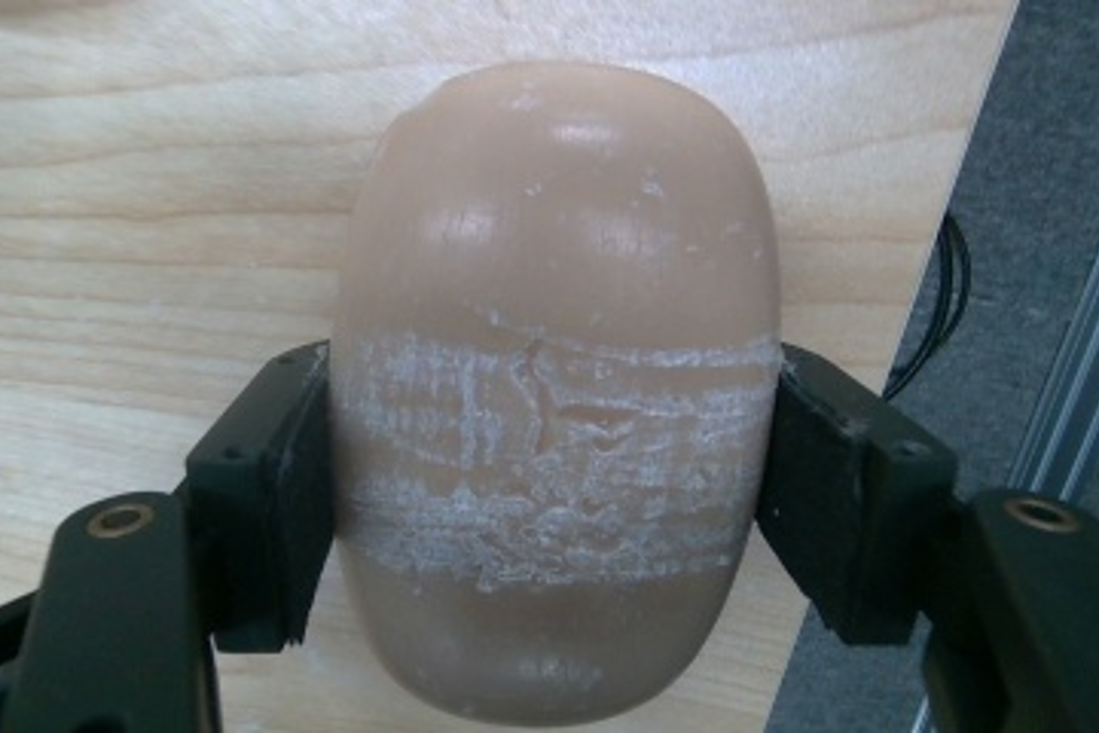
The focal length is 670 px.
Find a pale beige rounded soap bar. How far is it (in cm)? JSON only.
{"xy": [560, 358], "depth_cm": 7.3}
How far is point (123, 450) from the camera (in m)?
0.117
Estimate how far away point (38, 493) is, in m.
0.119
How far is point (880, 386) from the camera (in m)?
0.113
